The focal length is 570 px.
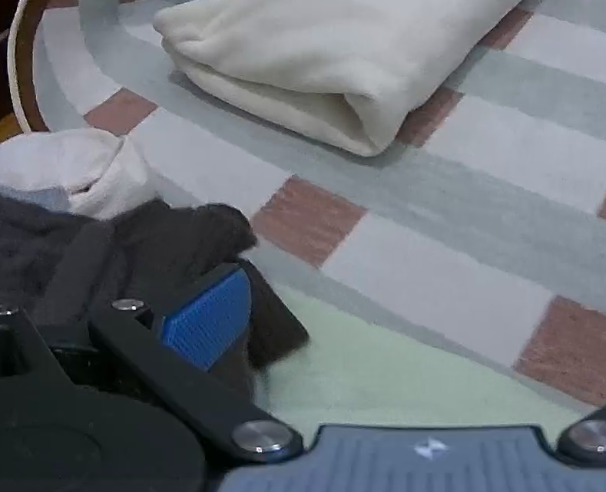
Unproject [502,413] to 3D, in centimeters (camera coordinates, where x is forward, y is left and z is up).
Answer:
(27.8, -9.8, -9.0)

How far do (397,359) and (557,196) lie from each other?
15.3cm

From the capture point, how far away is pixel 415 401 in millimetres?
296

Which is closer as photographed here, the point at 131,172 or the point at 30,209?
the point at 30,209

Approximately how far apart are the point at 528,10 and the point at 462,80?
12.3 centimetres

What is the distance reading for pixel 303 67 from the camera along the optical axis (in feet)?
1.289

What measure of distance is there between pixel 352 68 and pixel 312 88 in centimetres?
3.7

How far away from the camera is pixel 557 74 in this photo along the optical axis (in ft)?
1.362

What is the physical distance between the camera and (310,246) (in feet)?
1.235

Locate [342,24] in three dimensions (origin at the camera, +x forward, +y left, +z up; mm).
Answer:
(388, -25, 156)

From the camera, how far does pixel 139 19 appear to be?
0.610 m

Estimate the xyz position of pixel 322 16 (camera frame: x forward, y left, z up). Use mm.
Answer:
(398, -11, 166)

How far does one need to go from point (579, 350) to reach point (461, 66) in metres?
0.263

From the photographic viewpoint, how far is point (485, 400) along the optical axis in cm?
28.6

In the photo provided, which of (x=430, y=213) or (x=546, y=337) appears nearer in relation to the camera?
(x=546, y=337)

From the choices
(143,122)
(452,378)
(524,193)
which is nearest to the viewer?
(452,378)

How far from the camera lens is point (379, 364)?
1.031 feet

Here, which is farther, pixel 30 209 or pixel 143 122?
pixel 143 122

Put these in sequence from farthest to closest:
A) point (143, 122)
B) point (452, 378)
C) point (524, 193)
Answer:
1. point (143, 122)
2. point (524, 193)
3. point (452, 378)

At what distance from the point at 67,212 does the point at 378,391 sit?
0.199 metres

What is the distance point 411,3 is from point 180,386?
38.4 centimetres

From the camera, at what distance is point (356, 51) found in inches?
14.67

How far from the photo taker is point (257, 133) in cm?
45.1
